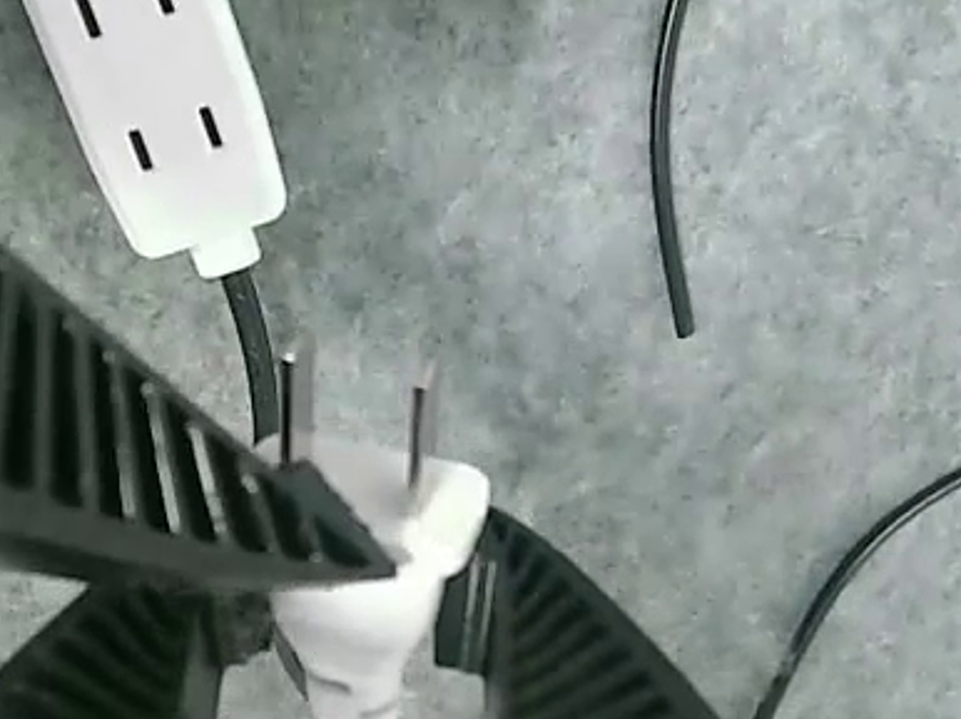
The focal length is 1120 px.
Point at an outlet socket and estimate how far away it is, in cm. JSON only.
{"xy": [150, 83], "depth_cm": 17.9}
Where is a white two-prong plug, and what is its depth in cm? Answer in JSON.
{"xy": [394, 503], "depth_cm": 11.5}
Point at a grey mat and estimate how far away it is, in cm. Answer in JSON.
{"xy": [900, 78], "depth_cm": 22.2}
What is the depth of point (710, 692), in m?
0.263
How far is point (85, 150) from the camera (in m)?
0.181
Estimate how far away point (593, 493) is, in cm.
24.0
